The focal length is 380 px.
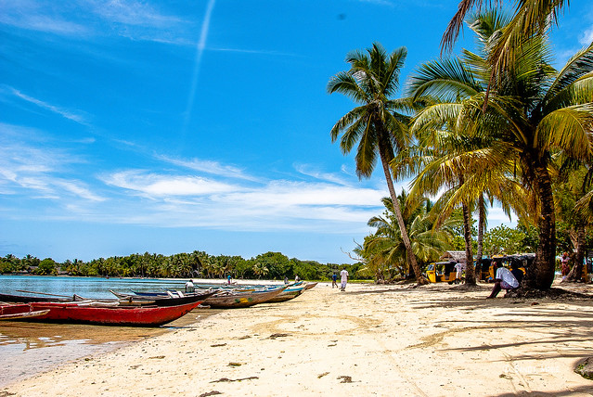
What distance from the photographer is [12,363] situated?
738 cm

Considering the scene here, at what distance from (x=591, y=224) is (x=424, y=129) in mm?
10002

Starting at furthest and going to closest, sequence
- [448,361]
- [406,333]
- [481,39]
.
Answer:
[481,39]
[406,333]
[448,361]

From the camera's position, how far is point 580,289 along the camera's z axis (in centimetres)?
1512

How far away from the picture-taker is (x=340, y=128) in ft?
73.7

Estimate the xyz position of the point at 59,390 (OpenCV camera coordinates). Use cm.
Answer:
(-308, 250, 496)

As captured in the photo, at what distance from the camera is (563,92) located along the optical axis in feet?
33.1

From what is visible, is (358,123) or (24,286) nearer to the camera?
(358,123)

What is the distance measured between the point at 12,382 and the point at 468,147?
41.3 feet

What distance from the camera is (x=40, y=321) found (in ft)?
41.6

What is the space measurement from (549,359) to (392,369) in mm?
1778

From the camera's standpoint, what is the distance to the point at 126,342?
900cm

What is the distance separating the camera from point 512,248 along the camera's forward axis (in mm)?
36281

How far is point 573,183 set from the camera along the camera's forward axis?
1772 cm

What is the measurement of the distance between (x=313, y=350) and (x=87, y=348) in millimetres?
5665

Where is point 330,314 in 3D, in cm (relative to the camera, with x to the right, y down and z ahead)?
(101, 344, 1127)

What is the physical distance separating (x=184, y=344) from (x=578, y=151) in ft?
33.0

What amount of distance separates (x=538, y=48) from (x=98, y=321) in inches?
600

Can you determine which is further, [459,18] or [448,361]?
[459,18]

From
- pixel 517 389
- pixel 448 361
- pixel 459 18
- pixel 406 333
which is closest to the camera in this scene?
pixel 517 389

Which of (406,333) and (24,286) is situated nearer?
(406,333)

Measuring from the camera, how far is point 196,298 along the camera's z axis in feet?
44.8

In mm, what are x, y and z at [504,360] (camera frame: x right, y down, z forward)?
(2451, 1909, 4500)
